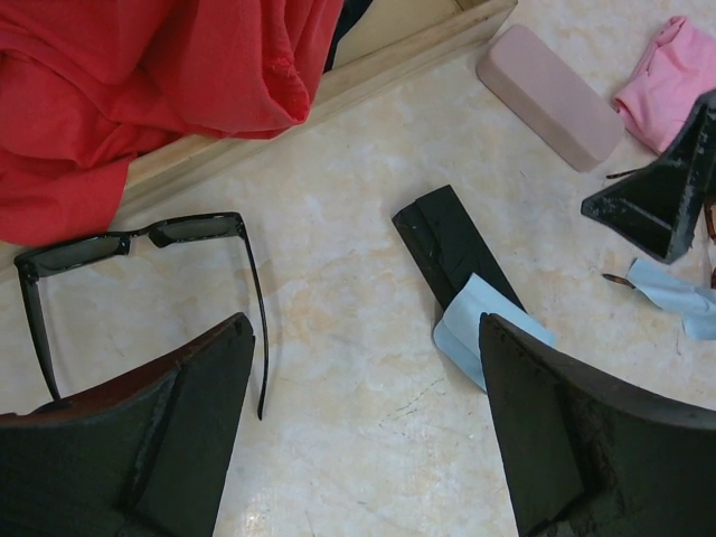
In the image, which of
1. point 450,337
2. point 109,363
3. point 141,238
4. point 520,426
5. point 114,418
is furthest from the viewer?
point 450,337

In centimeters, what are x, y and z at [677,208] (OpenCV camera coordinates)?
(18.8, -3.6, 25.9)

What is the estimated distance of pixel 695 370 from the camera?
44.4cm

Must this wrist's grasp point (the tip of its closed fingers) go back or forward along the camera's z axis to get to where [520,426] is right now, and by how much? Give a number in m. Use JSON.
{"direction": "back", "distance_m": 0.039}

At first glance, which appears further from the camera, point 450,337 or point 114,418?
point 450,337

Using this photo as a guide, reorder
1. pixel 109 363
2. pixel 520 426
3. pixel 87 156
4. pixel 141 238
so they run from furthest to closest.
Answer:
pixel 141 238, pixel 109 363, pixel 87 156, pixel 520 426

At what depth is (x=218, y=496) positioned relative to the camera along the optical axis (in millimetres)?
117

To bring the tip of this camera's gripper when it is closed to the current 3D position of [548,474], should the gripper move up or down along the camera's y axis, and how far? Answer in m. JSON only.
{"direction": "down", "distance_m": 0.025}

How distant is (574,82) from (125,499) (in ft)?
1.674

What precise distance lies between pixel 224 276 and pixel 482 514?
0.935ft

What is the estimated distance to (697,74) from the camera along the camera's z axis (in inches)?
20.20

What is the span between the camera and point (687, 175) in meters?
0.246

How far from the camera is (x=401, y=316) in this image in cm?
37.4

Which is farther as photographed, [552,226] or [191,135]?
[552,226]

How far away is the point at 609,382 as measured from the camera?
90mm

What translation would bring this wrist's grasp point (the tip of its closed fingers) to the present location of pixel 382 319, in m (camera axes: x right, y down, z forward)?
(0.014, 0.023, 0.220)

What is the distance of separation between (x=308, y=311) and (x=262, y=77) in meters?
0.200

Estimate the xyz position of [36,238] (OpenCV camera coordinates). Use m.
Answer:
(-0.202, -0.019, 0.267)

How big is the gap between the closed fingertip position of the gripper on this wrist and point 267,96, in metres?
0.113

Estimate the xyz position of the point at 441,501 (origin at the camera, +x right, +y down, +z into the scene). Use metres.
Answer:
(0.063, 0.187, 0.349)

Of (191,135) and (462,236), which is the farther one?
(462,236)

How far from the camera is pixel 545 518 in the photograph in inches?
3.75

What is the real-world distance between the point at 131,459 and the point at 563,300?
41.8cm

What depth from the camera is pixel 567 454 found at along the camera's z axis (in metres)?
0.084

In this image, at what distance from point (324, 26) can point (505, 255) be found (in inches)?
10.95

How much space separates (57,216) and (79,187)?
0.073 feet

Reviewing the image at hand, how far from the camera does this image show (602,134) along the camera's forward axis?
0.441 meters
